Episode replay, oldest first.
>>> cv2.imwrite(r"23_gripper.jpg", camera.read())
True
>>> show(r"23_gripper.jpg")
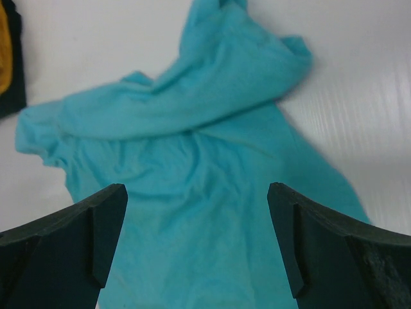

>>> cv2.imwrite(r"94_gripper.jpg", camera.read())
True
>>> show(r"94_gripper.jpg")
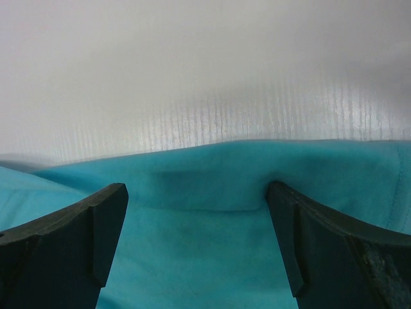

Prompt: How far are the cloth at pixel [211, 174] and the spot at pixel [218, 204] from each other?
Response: About 2.1 centimetres apart.

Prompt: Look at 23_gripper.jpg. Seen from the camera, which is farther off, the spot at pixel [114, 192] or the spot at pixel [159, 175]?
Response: The farther one is the spot at pixel [159, 175].

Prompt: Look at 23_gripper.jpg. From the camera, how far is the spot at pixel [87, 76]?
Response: 38.4 centimetres or so.

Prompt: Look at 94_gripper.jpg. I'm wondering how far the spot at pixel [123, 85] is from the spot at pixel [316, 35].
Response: It comes to 12.7 centimetres.

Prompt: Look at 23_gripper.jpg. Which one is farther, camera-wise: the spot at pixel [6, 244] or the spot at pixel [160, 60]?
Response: The spot at pixel [160, 60] lies farther out.

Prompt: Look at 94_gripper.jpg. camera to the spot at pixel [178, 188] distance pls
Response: Maybe 17.1 centimetres.

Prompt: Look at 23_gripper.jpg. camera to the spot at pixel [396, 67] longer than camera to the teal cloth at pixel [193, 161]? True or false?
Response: false

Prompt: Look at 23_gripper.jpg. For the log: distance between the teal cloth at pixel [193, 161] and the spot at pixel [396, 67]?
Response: Around 20.1 centimetres, point to point.

